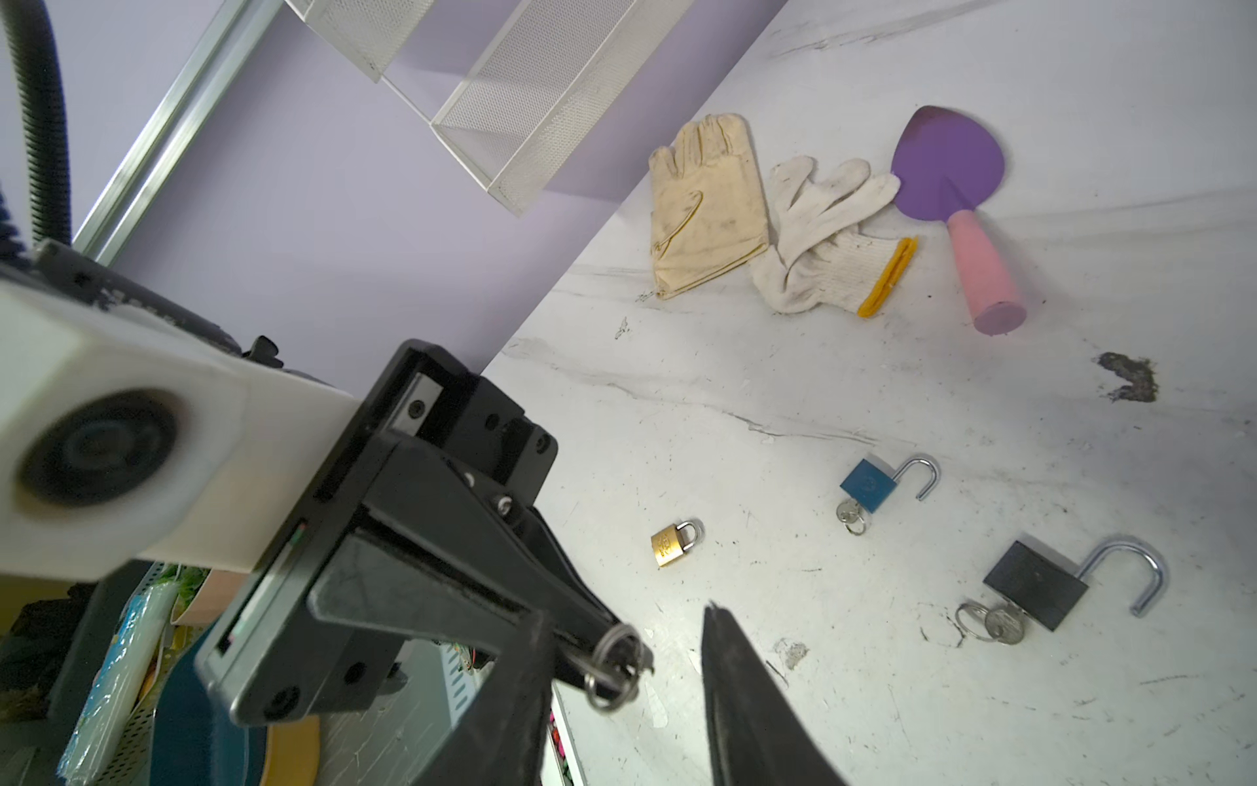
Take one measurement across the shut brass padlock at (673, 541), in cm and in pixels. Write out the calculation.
Physical span ~ 4.6 cm
Endpoints: (654, 554), (702, 523)
Span in the image = sqrt((702 - 654)**2 + (554 - 523)**2) = 57 px
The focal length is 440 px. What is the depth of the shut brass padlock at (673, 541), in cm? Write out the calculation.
Distance = focal length * physical span / span in the image = 440 * 4.6 / 57 = 35.5 cm
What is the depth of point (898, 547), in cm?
27.9
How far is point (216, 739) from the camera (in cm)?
58.5
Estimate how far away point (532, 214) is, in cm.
62.0
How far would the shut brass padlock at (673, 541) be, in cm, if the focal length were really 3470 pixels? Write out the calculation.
Distance = focal length * physical span / span in the image = 3470 * 4.6 / 57 = 280.0 cm
